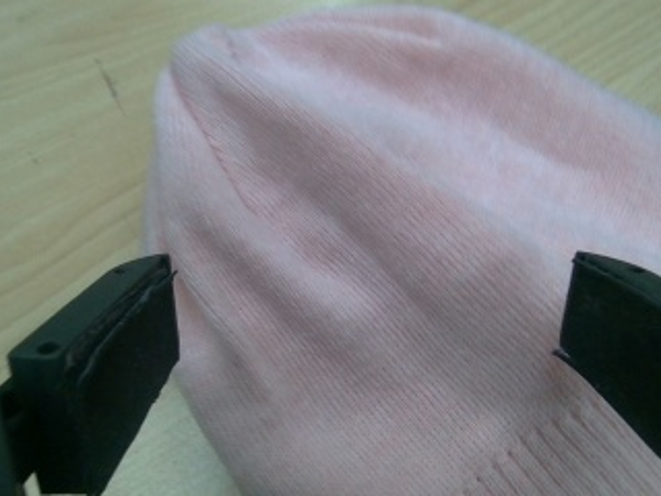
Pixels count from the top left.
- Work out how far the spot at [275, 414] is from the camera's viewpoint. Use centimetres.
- 12.3 cm.
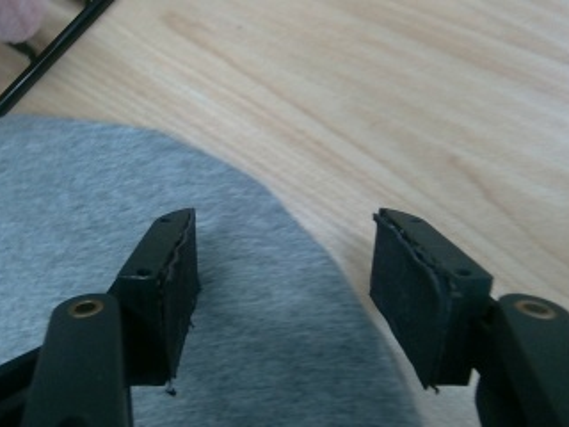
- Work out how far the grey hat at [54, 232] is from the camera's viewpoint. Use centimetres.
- 11.4 cm.
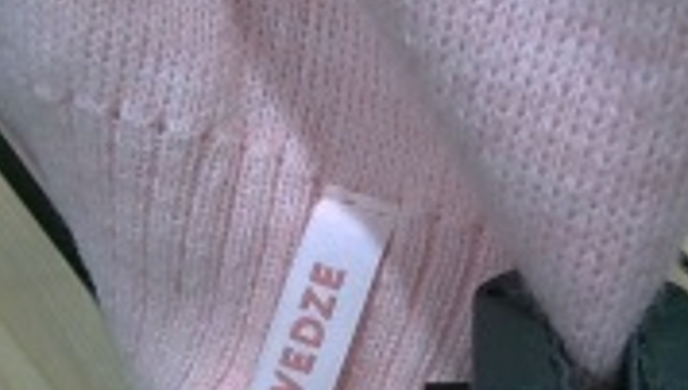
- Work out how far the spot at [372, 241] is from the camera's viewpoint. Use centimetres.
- 12.3 cm.
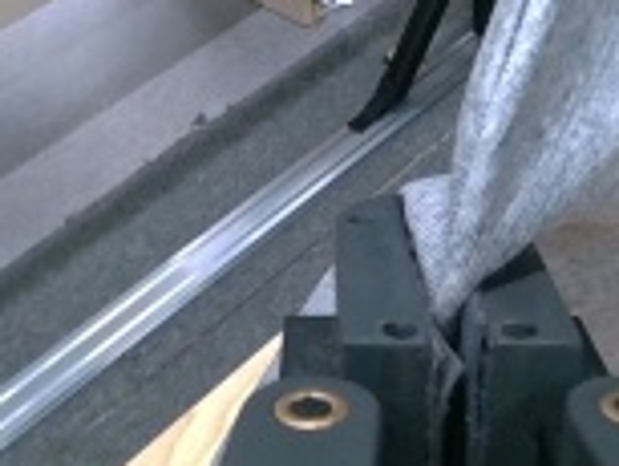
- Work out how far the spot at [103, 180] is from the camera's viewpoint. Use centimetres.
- 154.1 cm.
